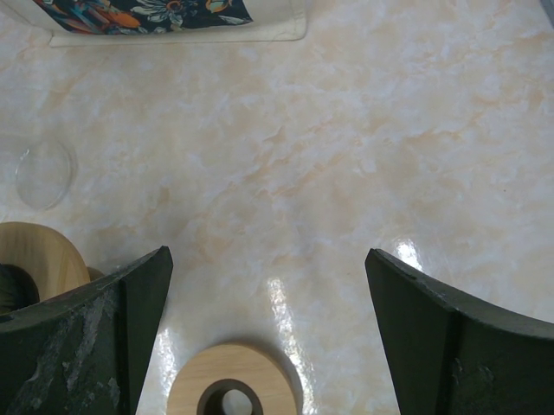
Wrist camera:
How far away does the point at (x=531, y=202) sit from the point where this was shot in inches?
12.0 inches.

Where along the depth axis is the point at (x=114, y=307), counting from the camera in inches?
3.7 inches.

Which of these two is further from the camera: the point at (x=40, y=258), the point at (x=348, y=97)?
The point at (x=348, y=97).

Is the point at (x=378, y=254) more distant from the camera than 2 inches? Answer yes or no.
Yes.

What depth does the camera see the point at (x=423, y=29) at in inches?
13.9 inches.

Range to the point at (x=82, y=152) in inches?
15.9 inches.

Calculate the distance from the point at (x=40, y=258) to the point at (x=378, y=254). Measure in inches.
8.6 inches.

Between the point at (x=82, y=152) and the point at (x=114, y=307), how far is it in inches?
14.7 inches.

